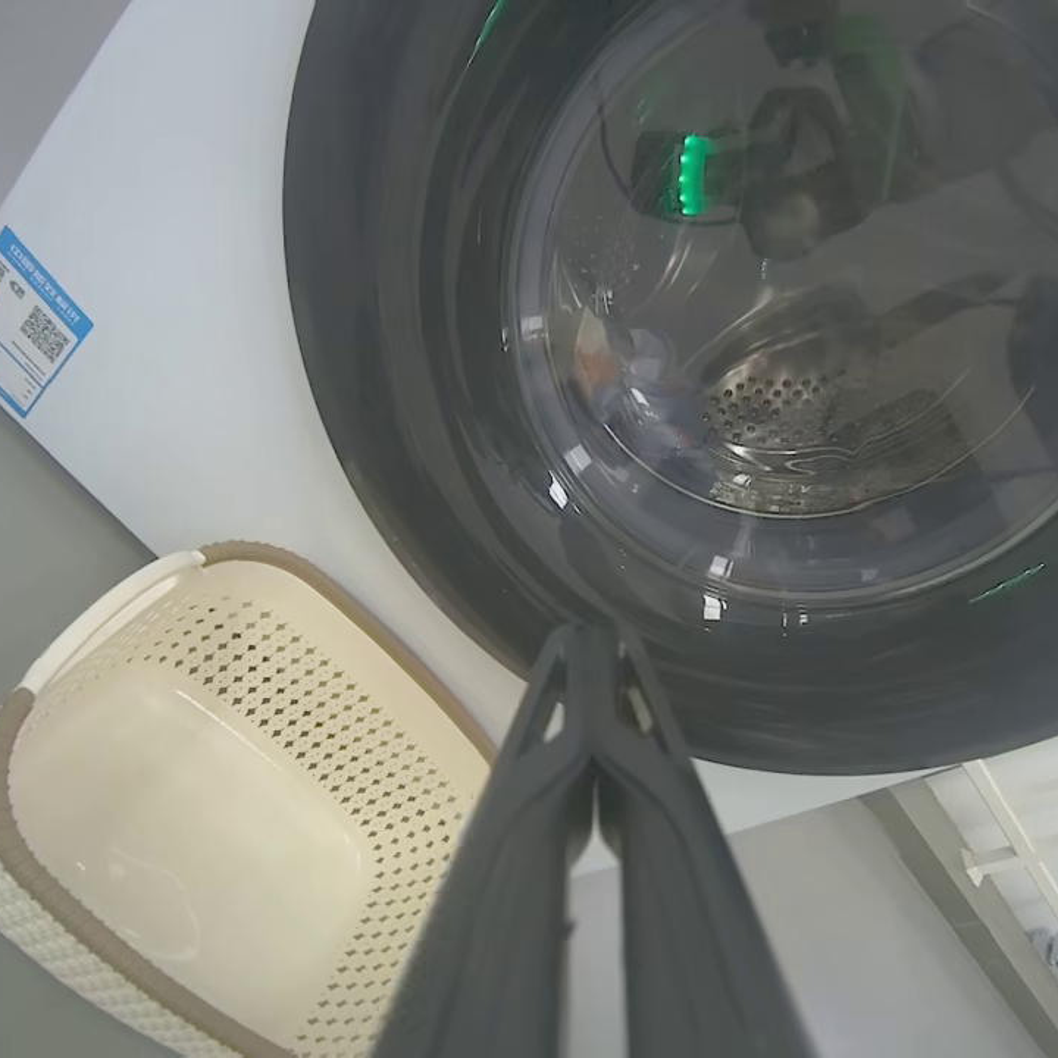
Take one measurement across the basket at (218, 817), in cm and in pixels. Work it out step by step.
Actual span ~ 23.1 cm
Edges: (110, 1012), (343, 593)
Span in the image = sqrt((343 - 110)**2 + (1012 - 593)**2) = 479 px
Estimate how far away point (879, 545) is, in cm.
37.6
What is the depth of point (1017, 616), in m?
0.349
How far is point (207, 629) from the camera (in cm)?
45.1
